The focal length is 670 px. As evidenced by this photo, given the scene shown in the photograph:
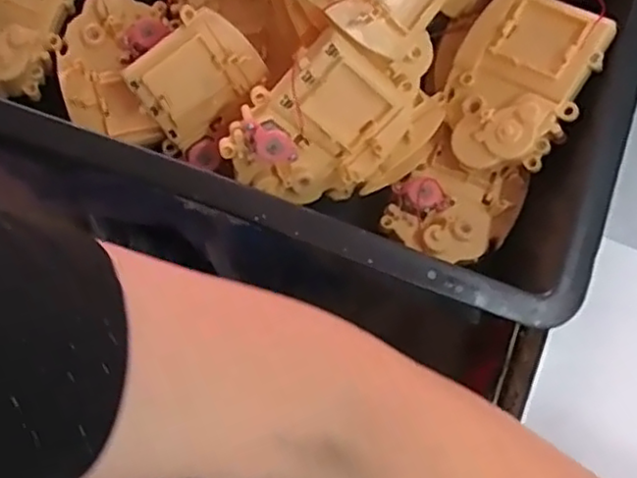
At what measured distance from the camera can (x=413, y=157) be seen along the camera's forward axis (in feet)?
1.312

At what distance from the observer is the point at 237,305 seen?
21.4 cm

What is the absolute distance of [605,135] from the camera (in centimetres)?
36.8

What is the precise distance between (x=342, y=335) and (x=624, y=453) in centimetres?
21.3

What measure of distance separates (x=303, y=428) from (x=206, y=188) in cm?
15.5

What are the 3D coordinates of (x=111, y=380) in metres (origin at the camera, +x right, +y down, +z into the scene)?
(-0.054, 0.037, 0.169)

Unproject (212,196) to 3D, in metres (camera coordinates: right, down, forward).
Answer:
(-0.053, -0.021, 0.333)

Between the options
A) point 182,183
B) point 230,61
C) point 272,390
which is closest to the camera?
point 272,390

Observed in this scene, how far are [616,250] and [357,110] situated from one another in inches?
6.28

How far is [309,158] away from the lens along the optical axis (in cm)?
36.6

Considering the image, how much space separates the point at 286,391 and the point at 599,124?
252 millimetres

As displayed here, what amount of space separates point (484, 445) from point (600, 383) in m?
0.167

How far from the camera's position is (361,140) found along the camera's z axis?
1.188 feet

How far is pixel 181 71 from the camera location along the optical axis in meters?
0.364

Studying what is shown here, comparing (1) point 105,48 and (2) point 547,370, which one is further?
(1) point 105,48

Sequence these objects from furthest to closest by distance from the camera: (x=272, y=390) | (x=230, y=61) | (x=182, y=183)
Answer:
1. (x=230, y=61)
2. (x=182, y=183)
3. (x=272, y=390)

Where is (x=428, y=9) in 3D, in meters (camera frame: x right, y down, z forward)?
(0.053, -0.113, 0.350)

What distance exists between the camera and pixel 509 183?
1.332 feet

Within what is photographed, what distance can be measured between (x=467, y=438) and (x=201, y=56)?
0.243 m

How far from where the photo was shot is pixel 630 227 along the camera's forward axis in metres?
0.383

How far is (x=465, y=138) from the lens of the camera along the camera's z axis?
1.285 feet

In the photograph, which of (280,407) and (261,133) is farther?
(261,133)
